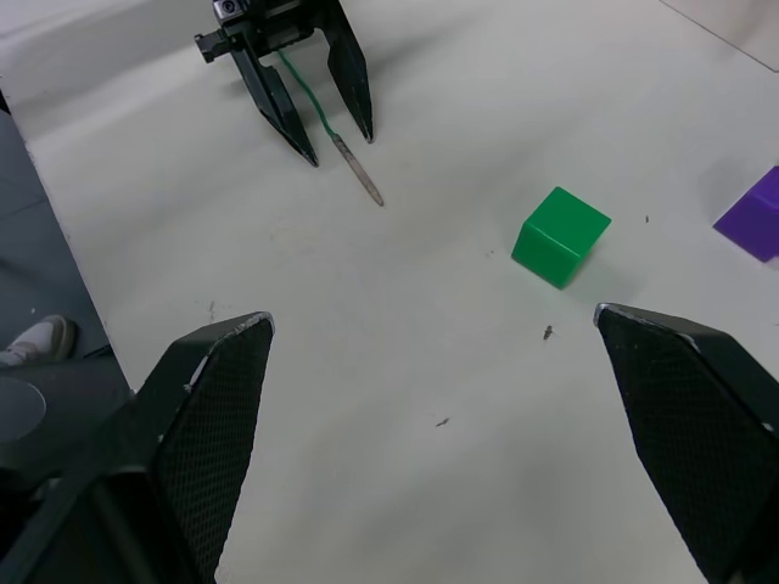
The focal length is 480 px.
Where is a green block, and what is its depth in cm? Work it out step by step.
Position in the image: (560, 236)
Edge pixels: (533, 273), (581, 201)
Span in pixels = sqrt((581 - 533)^2 + (273 - 201)^2) = 87 px
True span: about 3.8 cm
Depth = focal length * true span / span in pixels = 480 * 3.8 / 87 = 21.0 cm
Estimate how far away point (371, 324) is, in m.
0.217
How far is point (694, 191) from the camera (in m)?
0.245
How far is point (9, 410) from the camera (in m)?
0.329
